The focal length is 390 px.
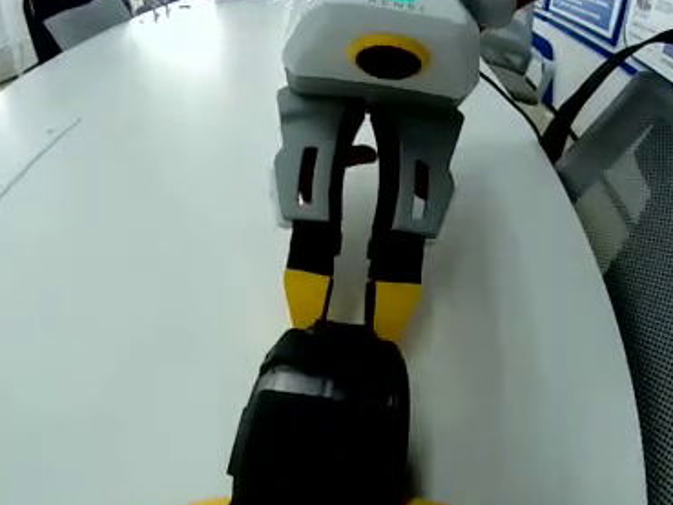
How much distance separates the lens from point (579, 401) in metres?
0.184

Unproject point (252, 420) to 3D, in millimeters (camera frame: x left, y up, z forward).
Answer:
(20, -40, 85)

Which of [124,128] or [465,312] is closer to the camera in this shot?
[465,312]

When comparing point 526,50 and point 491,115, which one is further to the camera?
point 526,50

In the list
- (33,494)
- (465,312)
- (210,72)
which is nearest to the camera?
(33,494)

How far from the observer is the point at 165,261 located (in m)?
0.239

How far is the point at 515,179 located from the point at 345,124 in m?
0.230

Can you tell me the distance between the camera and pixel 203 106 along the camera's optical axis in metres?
0.418

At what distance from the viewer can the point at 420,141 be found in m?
0.174

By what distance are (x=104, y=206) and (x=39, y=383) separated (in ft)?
0.534

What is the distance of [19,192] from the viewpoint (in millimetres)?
313

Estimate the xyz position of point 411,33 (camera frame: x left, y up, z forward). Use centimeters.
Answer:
(-2.2, 6.6, 10.0)

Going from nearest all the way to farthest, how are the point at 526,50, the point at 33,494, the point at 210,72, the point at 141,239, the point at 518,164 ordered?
the point at 33,494 → the point at 141,239 → the point at 518,164 → the point at 210,72 → the point at 526,50

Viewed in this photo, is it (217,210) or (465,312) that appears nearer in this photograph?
(465,312)

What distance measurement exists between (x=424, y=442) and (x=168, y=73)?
612mm

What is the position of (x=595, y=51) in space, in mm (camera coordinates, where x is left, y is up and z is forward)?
(-1594, 1352, 1777)

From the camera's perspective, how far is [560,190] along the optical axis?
0.331m

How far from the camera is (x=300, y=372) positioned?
0.309 feet

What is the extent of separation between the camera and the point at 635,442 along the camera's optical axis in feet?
0.538

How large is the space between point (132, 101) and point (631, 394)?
62.4cm

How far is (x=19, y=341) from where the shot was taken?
0.188 metres

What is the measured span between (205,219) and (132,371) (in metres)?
0.125
